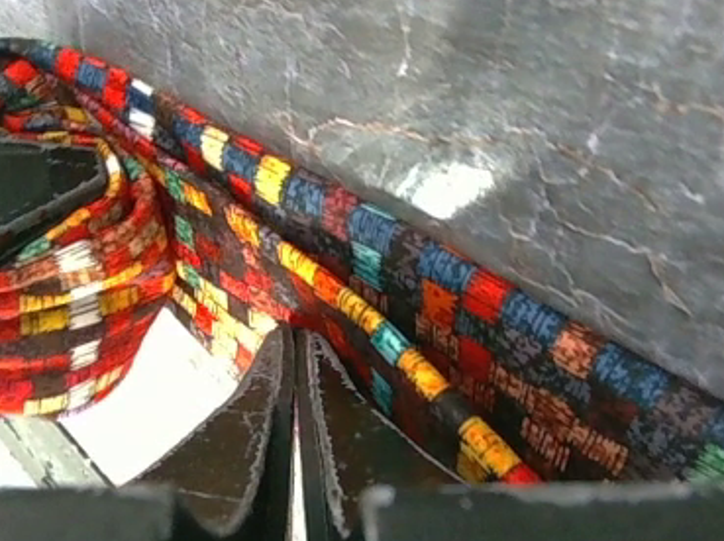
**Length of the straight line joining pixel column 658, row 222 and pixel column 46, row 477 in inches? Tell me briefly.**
Just about 15.5 in.

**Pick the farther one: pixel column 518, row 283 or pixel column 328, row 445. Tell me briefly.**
Pixel column 518, row 283, I'd say.

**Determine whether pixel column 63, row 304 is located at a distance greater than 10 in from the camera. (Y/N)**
N

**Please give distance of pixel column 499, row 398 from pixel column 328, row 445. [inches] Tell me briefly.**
Around 1.5 in, point to point.

